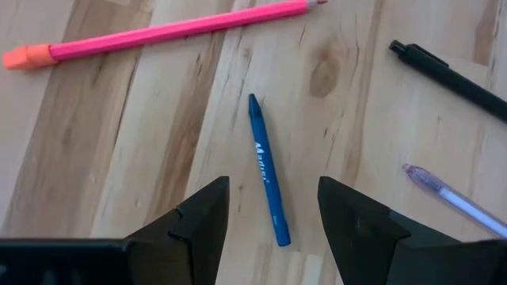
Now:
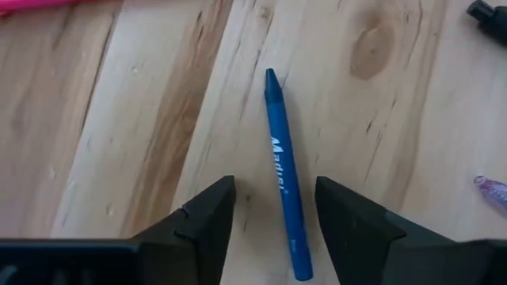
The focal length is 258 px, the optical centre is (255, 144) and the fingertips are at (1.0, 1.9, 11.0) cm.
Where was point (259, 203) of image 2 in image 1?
[248, 191]
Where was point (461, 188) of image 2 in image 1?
[394, 172]
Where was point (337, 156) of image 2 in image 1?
[304, 154]
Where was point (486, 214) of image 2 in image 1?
[413, 190]
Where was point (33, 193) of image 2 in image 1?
[80, 193]
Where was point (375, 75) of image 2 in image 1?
[328, 94]
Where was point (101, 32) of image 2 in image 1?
[127, 72]
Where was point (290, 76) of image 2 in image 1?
[266, 98]
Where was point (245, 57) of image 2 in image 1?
[233, 85]
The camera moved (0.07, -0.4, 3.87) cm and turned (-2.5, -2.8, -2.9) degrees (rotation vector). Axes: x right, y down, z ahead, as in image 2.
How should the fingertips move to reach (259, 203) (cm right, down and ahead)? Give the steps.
In image 1: (248, 191)
Lens distortion: small
With the camera's turn undone = (248, 191) rotated by (2.5, 2.8, 2.9) degrees = (259, 179)
Shift in y = 179 - 203 = -24 px
Pixels from centre = 179 - 144 = 35 px
Depth = (focal length * move down - pixels from centre * move ahead) / shift = (258 * (-0.4) - 35 * 3.87) / (-24) = (-103.2 - 135.45) / (-24) = -238.65 / (-24) = 9.9 cm
Right of the camera = (x - centre x) * depth / focal length = (259 - 255) * 9.9 / 258 = 0.2 cm
Down from the camera = (y - centre y) * depth / focal length = (203 - 144) * 9.9 / 258 = 2.3 cm
Offset = (right, down, depth) - fingertips = (0.2, 2.3, 9.9) - (1.0, 1.9, 11.0) = (-0.8, 0.4, -1.1) cm
Between the fingers? yes
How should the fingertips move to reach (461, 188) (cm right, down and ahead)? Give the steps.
In image 1: (394, 172)
Lens distortion: small
With the camera's turn undone = (394, 172) rotated by (2.5, 2.8, 2.9) degrees = (409, 169)
Shift in x = 409 - 461 = -52 px
Pixels from centre = 409 - 255 = 154 px
Depth = (focal length * move right - pixels from centre * move ahead) / shift = (258 * 0.07 - 154 * 3.87) / (-52) = (18.06 - 595.98) / (-52) = -577.92 / (-52) = 11.1 cm
Right of the camera = (x - centre x) * depth / focal length = (461 - 255) * 11.1 / 258 = 8.9 cm
Down from the camera = (y - centre y) * depth / focal length = (188 - 144) * 11.1 / 258 = 1.9 cm
Offset = (right, down, depth) - fingertips = (8.9, 1.9, 11.1) - (1.0, 1.9, 11.0) = (7.9, 0.0, 0.1) cm
Between the fingers? no
